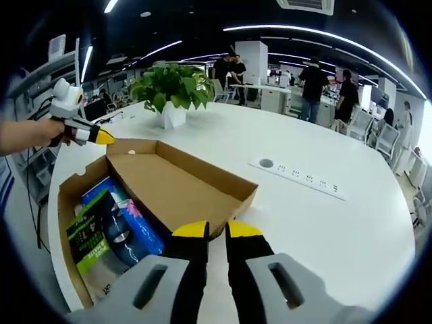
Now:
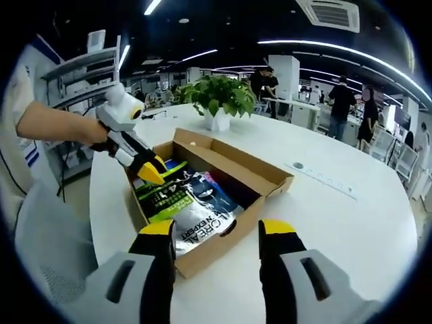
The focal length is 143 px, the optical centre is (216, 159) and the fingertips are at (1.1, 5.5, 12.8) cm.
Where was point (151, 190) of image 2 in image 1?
[77, 227]
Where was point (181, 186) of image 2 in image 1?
[99, 224]
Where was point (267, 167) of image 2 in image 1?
[224, 175]
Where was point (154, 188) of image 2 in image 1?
[79, 226]
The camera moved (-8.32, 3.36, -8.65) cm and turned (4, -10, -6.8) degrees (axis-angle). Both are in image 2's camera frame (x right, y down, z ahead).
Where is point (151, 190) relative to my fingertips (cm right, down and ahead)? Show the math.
Same point in image 1: (77, 227)
Lens distortion: too large to triangulate
Estimated depth ≈ 23.1 cm
Right of the camera ≈ -11.5 cm
Down from the camera ≈ 5.4 cm
Offset = (right, down, depth) - fingertips = (-11.5, 5.4, 23.1) - (1.1, 5.5, 12.8) = (-12.6, -0.1, 10.3) cm
Between the fingers? no
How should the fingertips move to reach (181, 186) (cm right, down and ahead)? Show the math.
Same point in image 1: (99, 224)
Lens distortion: too large to triangulate
Estimated depth ≈ 23.5 cm
Right of the camera ≈ -6.0 cm
Down from the camera ≈ 4.6 cm
Offset = (right, down, depth) - fingertips = (-6.0, 4.6, 23.5) - (1.1, 5.5, 12.8) = (-7.1, -0.9, 10.7) cm
Between the fingers? no
